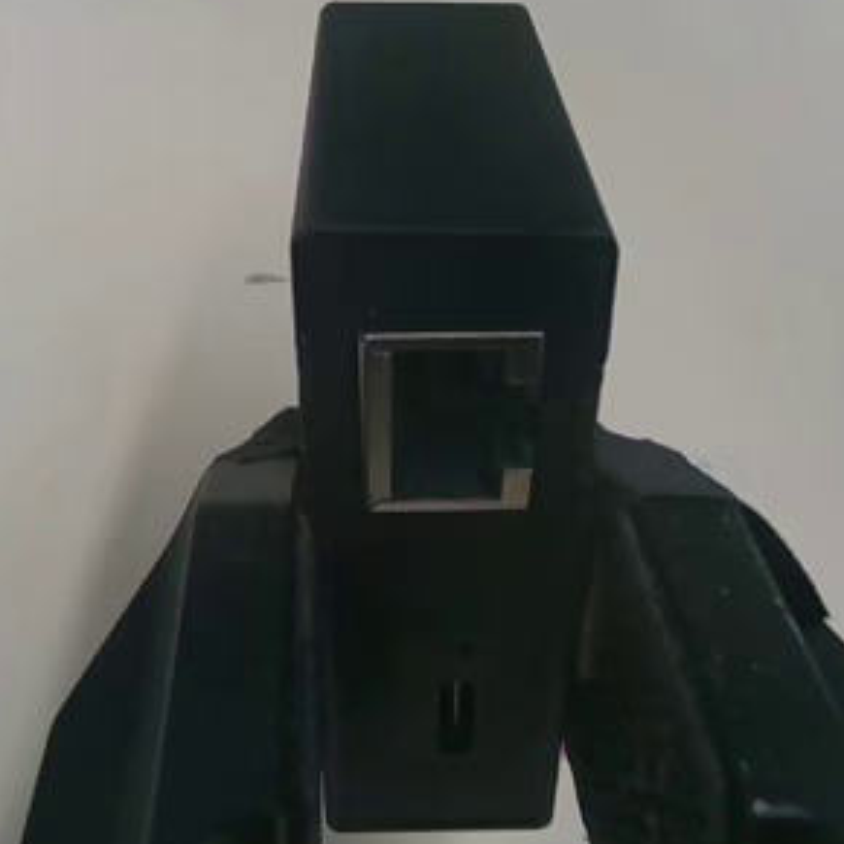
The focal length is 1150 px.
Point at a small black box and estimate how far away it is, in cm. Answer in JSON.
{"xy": [446, 283], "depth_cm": 7.1}
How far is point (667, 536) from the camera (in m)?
0.073
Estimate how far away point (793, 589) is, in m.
0.070
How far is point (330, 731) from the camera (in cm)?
8.5
